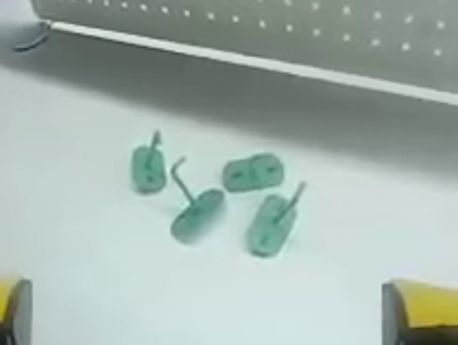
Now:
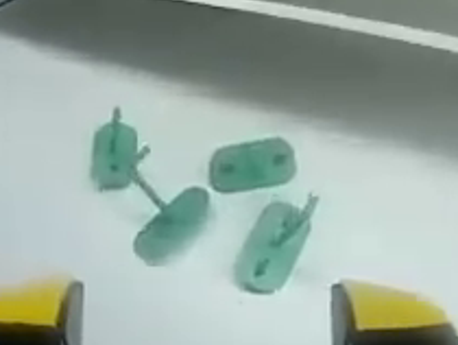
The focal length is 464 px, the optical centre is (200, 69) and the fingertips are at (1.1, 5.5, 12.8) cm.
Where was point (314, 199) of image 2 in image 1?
[299, 190]
